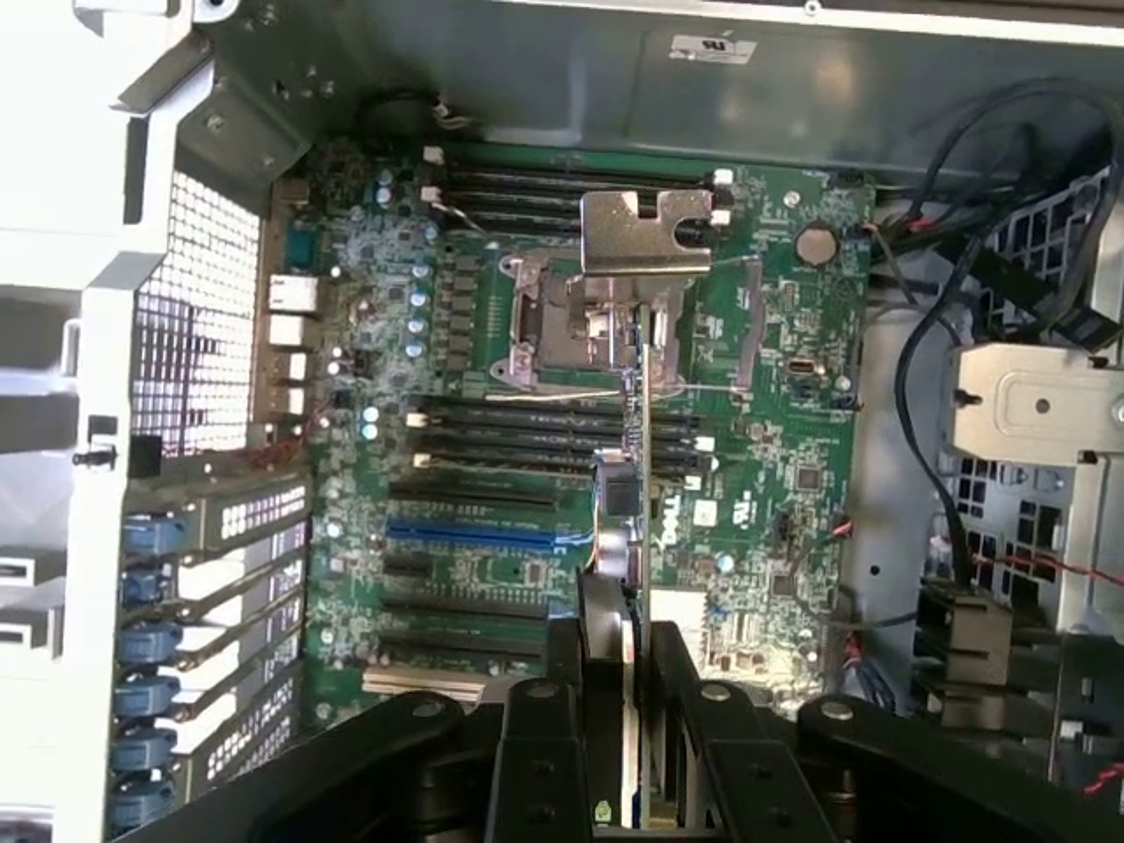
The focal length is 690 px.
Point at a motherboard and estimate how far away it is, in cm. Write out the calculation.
Position in the image: (466, 408)
Edge pixels: (300, 431), (851, 450)
Span in pixels = √((851 - 300)² + (450 - 431)²) = 551 px
True span ≈ 29.0 cm
Depth = focal length · true span / span in pixels = 690 · 29.0 / 551 = 36.3 cm
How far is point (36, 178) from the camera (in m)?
0.39
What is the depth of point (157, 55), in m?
0.22
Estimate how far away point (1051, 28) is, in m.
0.21
